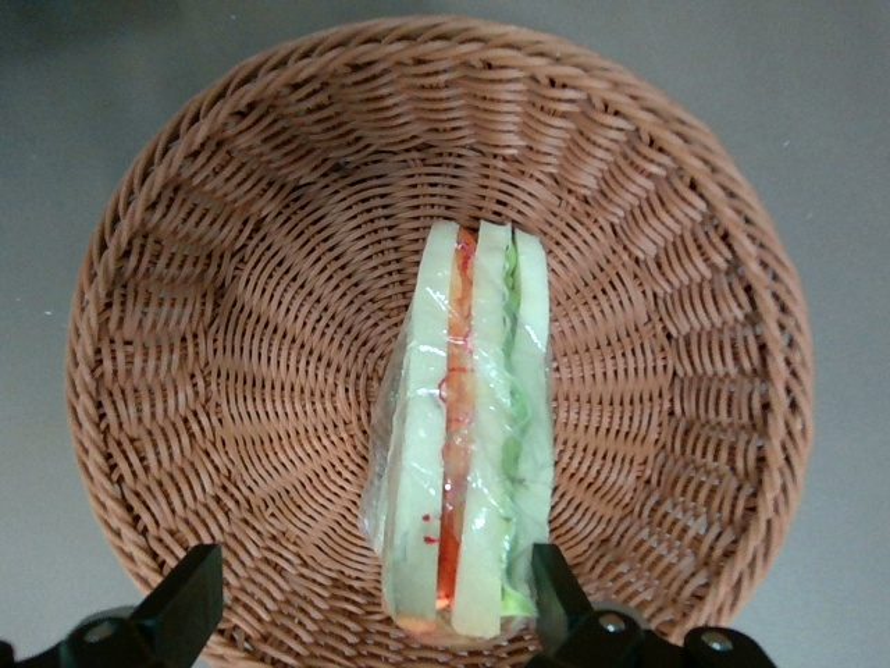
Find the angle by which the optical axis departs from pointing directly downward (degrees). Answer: 8
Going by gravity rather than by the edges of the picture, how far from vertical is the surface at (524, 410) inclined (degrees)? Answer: 42
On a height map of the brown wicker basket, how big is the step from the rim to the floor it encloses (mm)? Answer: 46
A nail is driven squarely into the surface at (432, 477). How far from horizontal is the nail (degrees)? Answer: 69
